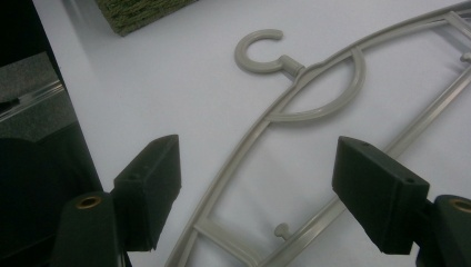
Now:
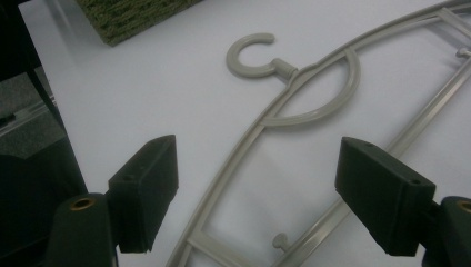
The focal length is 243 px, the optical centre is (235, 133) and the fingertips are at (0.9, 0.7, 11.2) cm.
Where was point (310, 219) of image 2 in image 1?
[310, 212]
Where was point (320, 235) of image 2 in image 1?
[317, 228]
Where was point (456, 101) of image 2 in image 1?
[456, 104]
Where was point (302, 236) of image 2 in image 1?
[302, 227]
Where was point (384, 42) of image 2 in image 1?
[391, 43]
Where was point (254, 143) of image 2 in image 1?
[259, 137]
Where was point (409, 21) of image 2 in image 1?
[417, 23]
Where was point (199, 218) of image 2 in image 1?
[205, 207]
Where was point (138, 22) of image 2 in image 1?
[148, 13]
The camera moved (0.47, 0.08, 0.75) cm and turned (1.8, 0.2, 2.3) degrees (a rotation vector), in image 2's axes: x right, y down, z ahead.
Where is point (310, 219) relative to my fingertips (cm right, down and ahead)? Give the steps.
Same point in image 1: (310, 212)
Lens distortion: small
With the camera's turn undone = (310, 212) rotated by (-1.8, -0.2, -2.3) degrees = (313, 217)
Shift in x = 313 − 310 = 3 px, too small to triangulate
Depth by eye ≈ 16.7 cm
Right of the camera = (x − centre x) × depth / focal length = (310 − 235) × 16.7 / 243 = 5.2 cm
Down from the camera = (y − centre y) × depth / focal length = (219 − 133) × 16.7 / 243 = 5.9 cm
From the fingertips = (right, down, depth) − fingertips = (5.2, 5.9, 16.7) − (0.9, 0.7, 11.2) = (4.3, 5.2, 5.5) cm
Between the fingers? no
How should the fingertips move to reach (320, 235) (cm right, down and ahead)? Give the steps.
Same point in image 1: (317, 228)
Lens distortion: small
With the camera's turn undone = (317, 228) rotated by (-1.8, -0.2, -2.3) degrees = (321, 233)
Shift in y = 233 − 235 = -2 px, too small to triangulate
Depth by eye ≈ 14.5 cm
Right of the camera = (x − centre x) × depth / focal length = (320 − 235) × 14.5 / 243 = 5.1 cm
Down from the camera = (y − centre y) × depth / focal length = (235 − 133) × 14.5 / 243 = 6.1 cm
From the fingertips = (right, down, depth) − fingertips = (5.1, 6.1, 14.5) − (0.9, 0.7, 11.2) = (4.2, 5.4, 3.3) cm
Between the fingers? no
